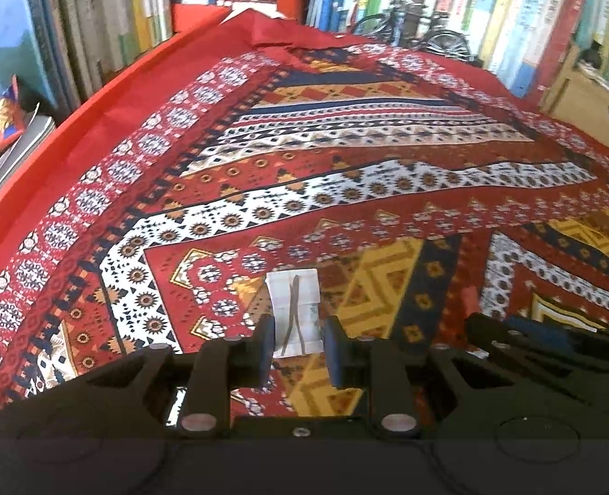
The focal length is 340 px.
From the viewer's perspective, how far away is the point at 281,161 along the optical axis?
10.95 inches

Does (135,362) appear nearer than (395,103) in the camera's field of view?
Yes

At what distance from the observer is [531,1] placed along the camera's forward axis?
289 mm

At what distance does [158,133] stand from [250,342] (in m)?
0.26

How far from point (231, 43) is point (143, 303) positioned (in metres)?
0.32

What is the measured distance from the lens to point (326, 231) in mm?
252

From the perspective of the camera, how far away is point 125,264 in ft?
0.74

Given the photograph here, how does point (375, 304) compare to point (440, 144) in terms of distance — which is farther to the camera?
point (440, 144)

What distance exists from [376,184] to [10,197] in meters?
0.32

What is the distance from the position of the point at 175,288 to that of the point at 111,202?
0.324 ft

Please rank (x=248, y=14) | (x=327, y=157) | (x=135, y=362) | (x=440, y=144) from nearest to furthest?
(x=135, y=362) → (x=327, y=157) → (x=440, y=144) → (x=248, y=14)

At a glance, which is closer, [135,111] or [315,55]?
[135,111]

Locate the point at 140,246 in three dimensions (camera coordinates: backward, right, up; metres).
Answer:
(-0.233, -0.121, 0.000)

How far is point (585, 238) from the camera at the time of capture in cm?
26.9

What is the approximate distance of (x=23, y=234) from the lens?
0.21 m

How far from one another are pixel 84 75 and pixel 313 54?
0.962 ft

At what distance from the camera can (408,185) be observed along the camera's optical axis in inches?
10.99

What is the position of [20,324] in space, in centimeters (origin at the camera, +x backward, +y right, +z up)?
(-18.6, -21.5, -6.0)

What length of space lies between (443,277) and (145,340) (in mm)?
214

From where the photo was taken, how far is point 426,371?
0.289 feet

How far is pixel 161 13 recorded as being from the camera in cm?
39.5

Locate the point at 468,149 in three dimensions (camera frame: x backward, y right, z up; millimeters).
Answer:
(-318, 172, 102)

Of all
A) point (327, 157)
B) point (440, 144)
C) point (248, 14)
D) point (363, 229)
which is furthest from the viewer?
point (248, 14)
